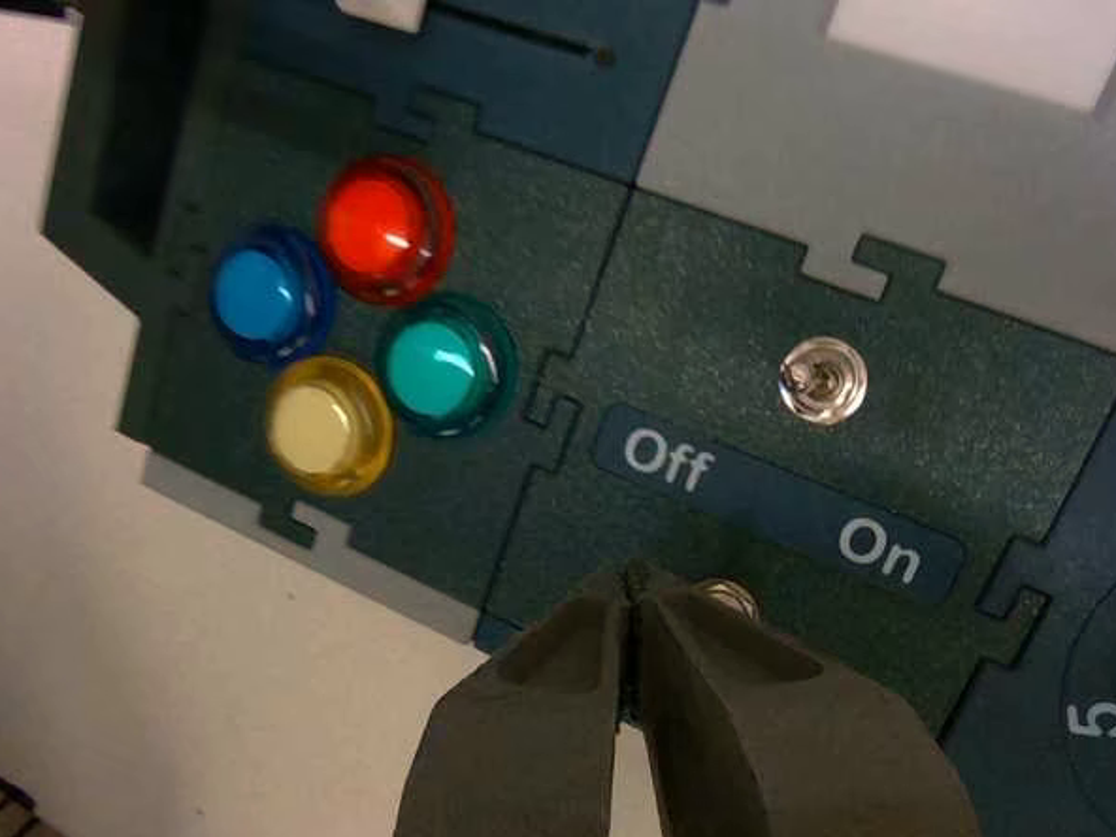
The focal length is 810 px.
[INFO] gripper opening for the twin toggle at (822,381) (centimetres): 1.7
